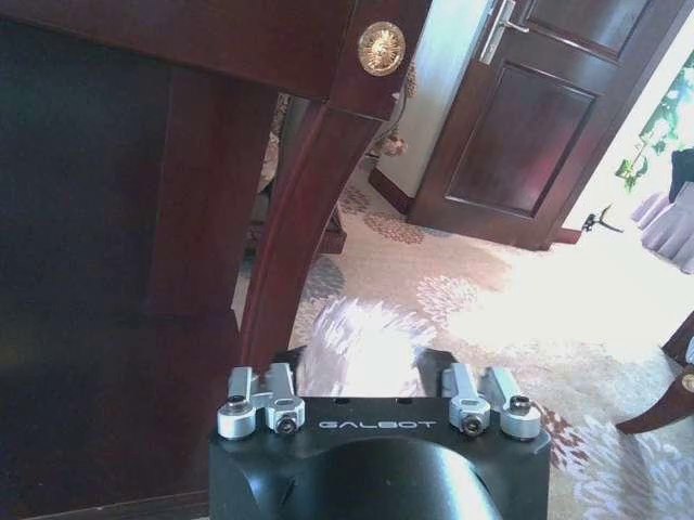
does the round gold ornament at (382,48) sit closer to the lens than the point at (123,139) does
(A) Yes (B) No
A
does the point at (220,349) sit closer to the lens than the point at (438,80) does
(A) No (B) Yes
B
does the point at (384,44) sit closer to the lens than the point at (60,155) does
(A) No (B) Yes
B
does the point at (156,463) sit closer to the lens than the point at (517,198) does
(A) No (B) Yes
B
For the log: distance between the round gold ornament at (382,48) and the point at (517,198)?
(A) 66.6 cm (B) 110.6 cm (C) 40.1 cm (D) 183.6 cm
D
